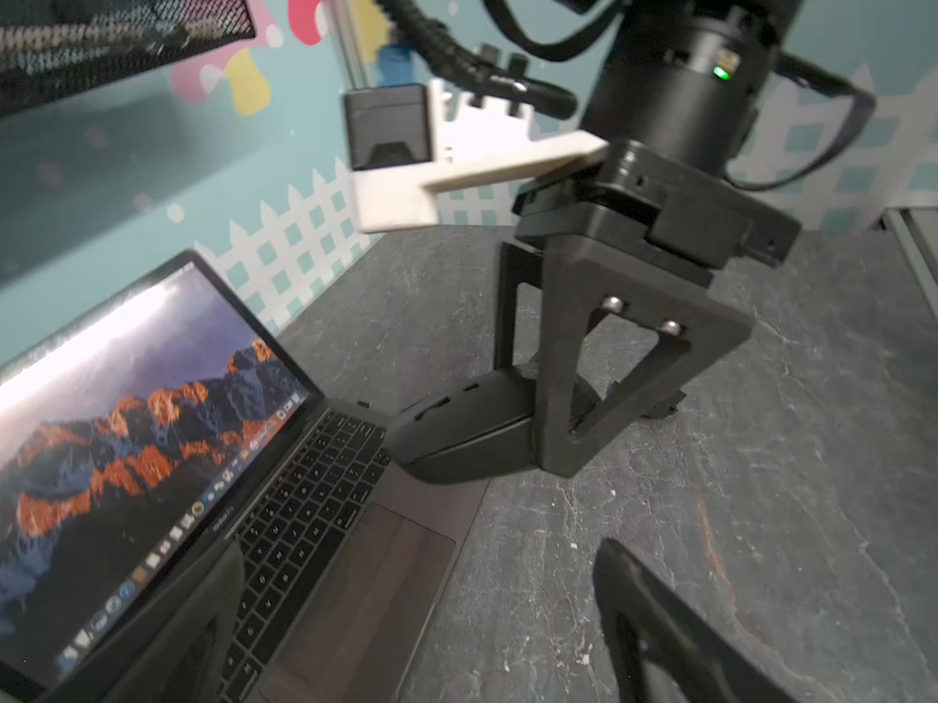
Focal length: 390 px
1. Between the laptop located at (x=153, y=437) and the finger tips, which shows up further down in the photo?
The finger tips are further down in the photo.
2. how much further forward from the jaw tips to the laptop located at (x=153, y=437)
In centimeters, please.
20.9 centimeters along the approach axis.
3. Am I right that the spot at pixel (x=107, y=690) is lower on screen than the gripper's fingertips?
Yes.
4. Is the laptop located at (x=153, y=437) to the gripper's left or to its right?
Looks like left.
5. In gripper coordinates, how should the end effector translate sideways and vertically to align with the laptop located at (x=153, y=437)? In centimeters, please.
It's 22.9 centimeters to the left and 13.7 centimeters down.
